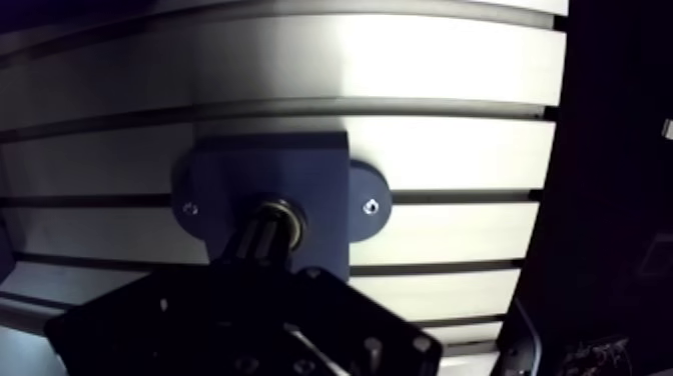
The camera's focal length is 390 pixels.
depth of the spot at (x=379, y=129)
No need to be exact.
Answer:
0.19 m
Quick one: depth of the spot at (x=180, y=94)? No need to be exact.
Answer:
0.18 m
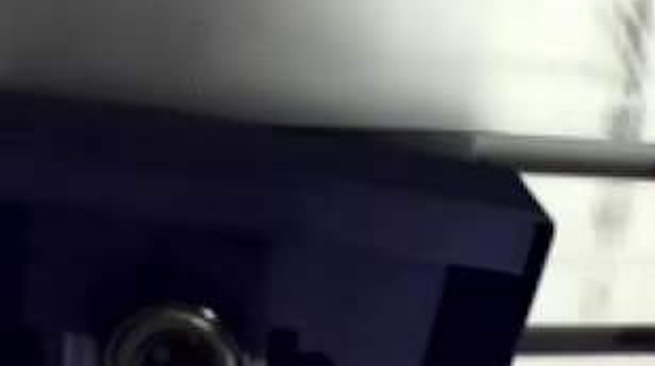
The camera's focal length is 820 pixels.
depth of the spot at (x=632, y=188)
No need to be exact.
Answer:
0.19 m
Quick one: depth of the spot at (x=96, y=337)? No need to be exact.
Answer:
0.19 m
